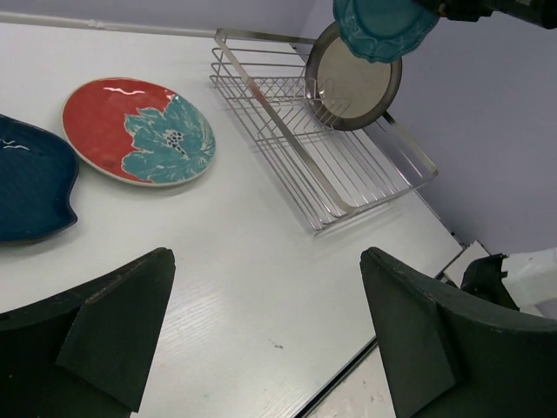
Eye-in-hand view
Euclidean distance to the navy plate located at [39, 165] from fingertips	374 millimeters.
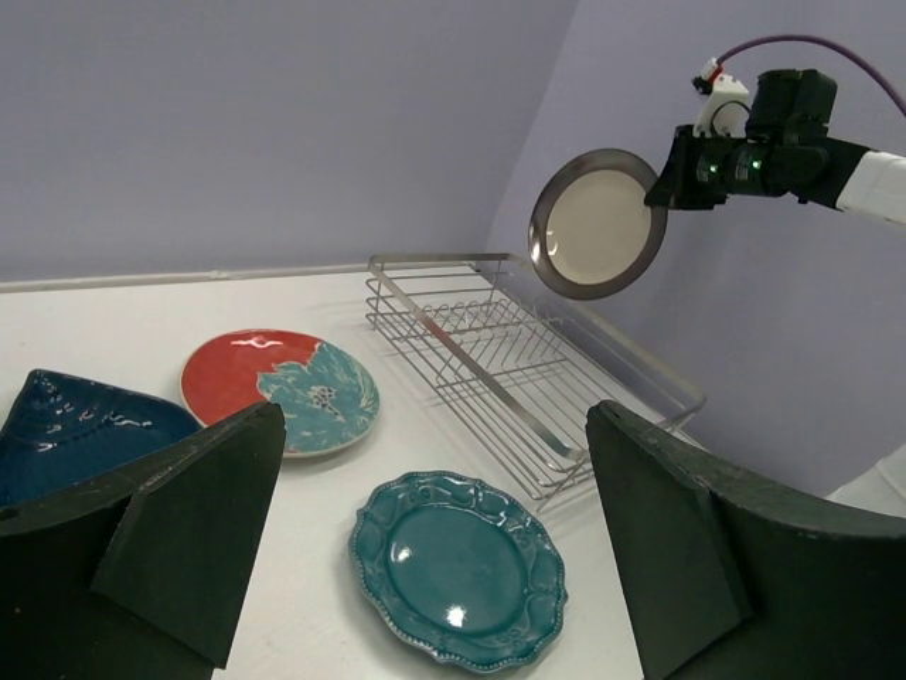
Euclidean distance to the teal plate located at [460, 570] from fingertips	398 millimeters.
